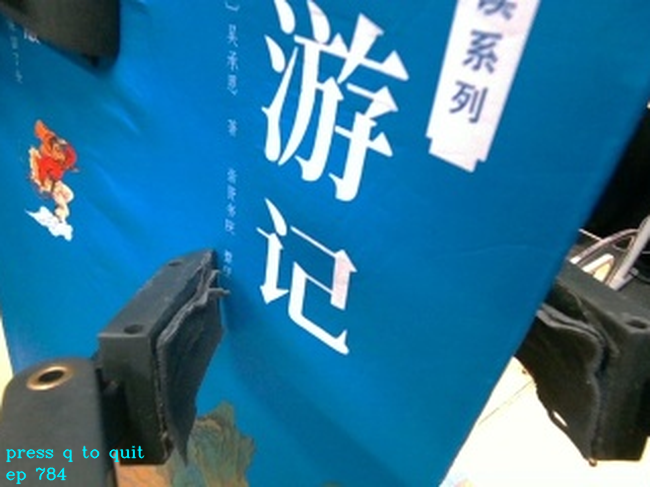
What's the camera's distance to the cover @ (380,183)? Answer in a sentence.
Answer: The distance between the lens and the cover @ (380,183) is 6.8 cm.
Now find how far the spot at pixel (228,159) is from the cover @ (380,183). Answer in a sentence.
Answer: The actual distance between the cover @ (380,183) and the spot at pixel (228,159) is close to 4.8 cm.
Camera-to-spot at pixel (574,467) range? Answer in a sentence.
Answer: From the viewpoint of this photo, the spot at pixel (574,467) is 30.3 cm away.
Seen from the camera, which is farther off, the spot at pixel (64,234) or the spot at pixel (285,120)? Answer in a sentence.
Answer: Between the spot at pixel (64,234) and the spot at pixel (285,120), the greater distance from the camera belongs to the spot at pixel (64,234).
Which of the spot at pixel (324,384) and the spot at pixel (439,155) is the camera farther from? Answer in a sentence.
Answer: Comparing how far the spot at pixel (324,384) and the spot at pixel (439,155) are from the camera, the farther is the spot at pixel (324,384).
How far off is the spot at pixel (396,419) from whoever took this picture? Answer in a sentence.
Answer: Relative to the camera, the spot at pixel (396,419) sits at a depth of 8.2 cm.
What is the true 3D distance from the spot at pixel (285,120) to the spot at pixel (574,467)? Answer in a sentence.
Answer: distance from the spot at pixel (285,120) to the spot at pixel (574,467) is roughly 33.1 cm
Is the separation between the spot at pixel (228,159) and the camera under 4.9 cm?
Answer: No.
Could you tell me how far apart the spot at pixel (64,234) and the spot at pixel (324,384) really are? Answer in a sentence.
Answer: Measured point to point, the spot at pixel (64,234) and the spot at pixel (324,384) are 11.8 cm apart.
